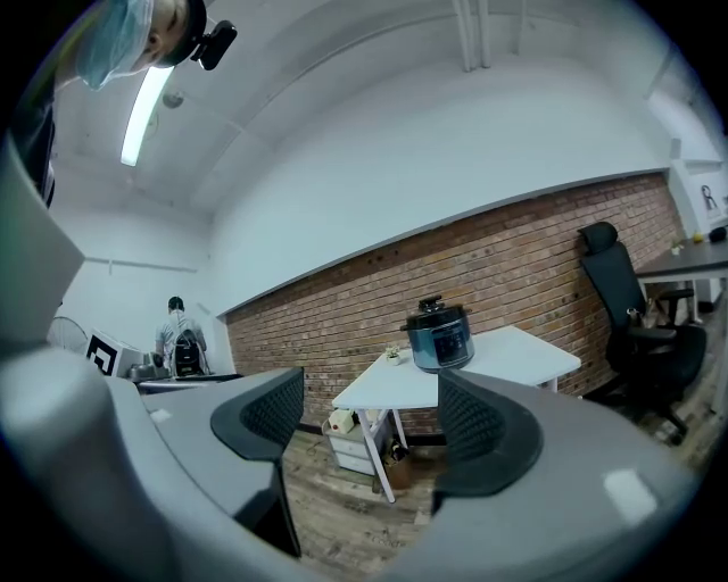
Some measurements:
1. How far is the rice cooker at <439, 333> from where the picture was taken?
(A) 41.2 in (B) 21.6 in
B
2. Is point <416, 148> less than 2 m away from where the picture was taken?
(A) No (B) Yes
B
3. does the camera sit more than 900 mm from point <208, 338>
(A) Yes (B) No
A
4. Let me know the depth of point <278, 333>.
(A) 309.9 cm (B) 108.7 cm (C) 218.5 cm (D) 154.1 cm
D
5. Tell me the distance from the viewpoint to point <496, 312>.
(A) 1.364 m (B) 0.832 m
B
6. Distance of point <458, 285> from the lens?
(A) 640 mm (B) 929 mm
B
